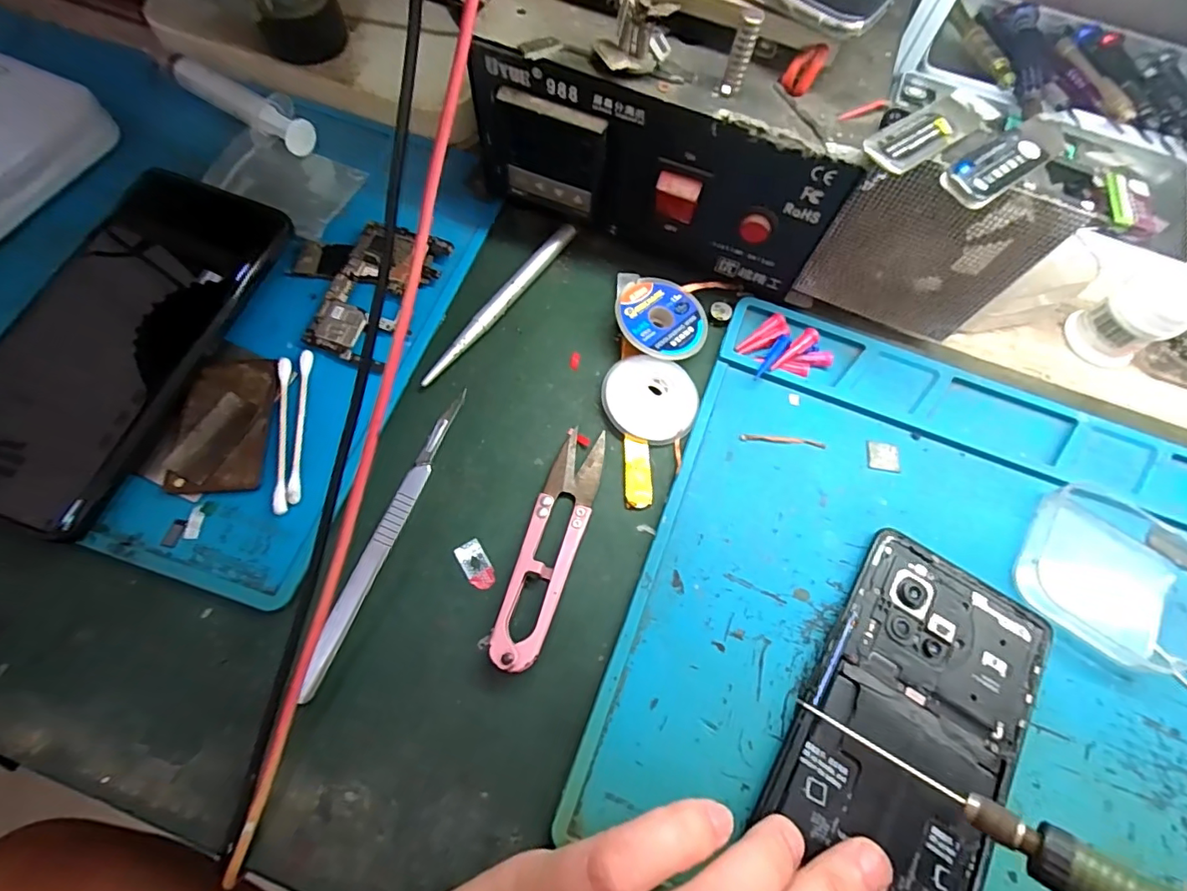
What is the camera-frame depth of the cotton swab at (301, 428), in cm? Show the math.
Opposite edges: (307, 350), (293, 506)
True size across the view: about 6.7 cm
Size in the image = sqrt((307 - 293)^2 + (506 - 350)^2) = 157 px
Focal length: about 530 px
Distance from the camera = focal length * true size / size in the image = 530 * 6.7 / 157 = 22.6 cm
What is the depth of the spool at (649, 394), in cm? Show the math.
Opposite edges: (601, 400), (699, 400)
True size across the view: about 4.5 cm
Size in the image = 699 - 601 = 98 px
Distance from the camera = focal length * true size / size in the image = 530 * 4.5 / 98 = 24.3 cm
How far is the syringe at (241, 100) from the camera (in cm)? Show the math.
Opposite edges: (164, 62), (315, 145)
True size across the view: about 9.1 cm
Size in the image = sqrt((315 - 164)^2 + (145 - 62)^2) = 172 px
Distance from the camera = focal length * true size / size in the image = 530 * 9.1 / 172 = 28.0 cm
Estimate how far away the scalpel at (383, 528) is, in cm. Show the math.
Opposite edges: (457, 398), (298, 702)
True size across the view: about 14.0 cm
Size in the image = sqrt((457 - 298)^2 + (702 - 398)^2) = 343 px
Distance from the camera = focal length * true size / size in the image = 530 * 14.0 / 343 = 21.6 cm
